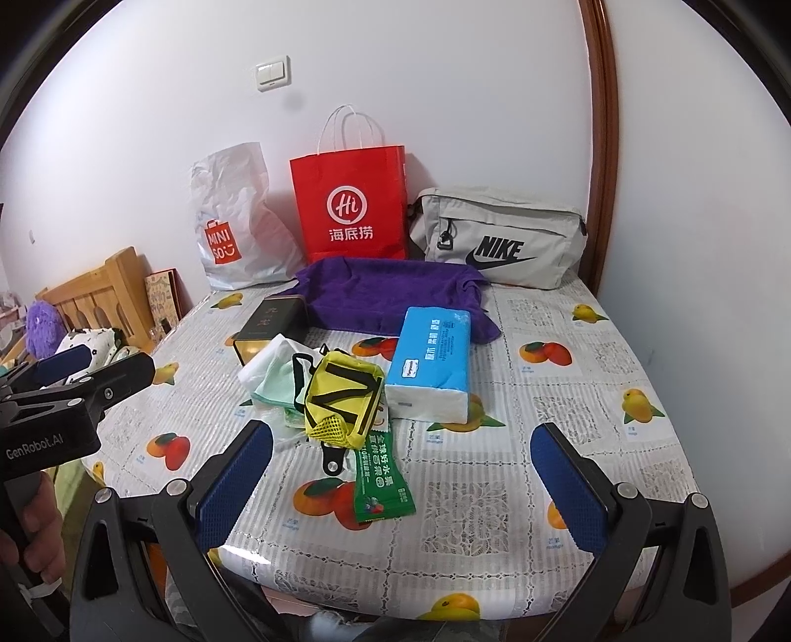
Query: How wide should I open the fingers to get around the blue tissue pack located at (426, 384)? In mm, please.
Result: 85mm
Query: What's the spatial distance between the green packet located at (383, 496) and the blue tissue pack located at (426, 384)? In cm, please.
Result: 12.2cm
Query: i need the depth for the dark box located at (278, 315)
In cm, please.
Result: 42.4cm
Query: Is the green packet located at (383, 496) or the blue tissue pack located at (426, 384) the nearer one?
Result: the green packet
